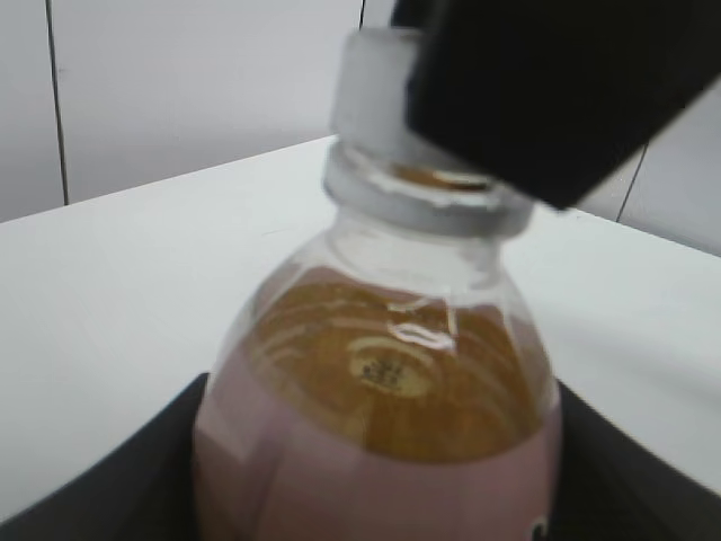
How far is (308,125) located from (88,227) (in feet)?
1.300

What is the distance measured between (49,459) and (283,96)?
22.19 inches

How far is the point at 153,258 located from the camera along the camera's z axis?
42.9cm

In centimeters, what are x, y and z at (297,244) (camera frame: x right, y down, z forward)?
(-5.5, -0.7, 49.1)

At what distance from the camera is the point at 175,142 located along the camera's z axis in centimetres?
64.1

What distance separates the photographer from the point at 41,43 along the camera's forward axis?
0.495 meters

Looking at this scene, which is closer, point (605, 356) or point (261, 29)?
point (605, 356)

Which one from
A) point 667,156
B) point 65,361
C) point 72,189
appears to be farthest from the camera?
point 667,156

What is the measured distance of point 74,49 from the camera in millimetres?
520

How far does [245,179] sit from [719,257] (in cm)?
52.5

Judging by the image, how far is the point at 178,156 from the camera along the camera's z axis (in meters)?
0.651

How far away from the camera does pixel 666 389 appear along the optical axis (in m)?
0.386

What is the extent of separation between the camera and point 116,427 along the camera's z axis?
11.11 inches

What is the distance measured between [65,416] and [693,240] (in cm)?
65.9

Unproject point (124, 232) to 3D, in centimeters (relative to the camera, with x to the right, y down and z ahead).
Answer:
(-19.3, -1.6, 45.6)

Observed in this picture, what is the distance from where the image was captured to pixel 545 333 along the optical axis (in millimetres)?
424

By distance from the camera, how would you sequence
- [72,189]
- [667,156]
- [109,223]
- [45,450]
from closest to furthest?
[45,450]
[109,223]
[72,189]
[667,156]

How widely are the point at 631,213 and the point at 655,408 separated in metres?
0.368

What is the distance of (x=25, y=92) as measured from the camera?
501 millimetres

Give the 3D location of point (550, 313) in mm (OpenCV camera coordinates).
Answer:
(154, 50, 450)

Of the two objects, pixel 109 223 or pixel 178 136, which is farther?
pixel 178 136

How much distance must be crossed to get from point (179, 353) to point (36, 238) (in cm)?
17.8

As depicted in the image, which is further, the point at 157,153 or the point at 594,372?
the point at 157,153
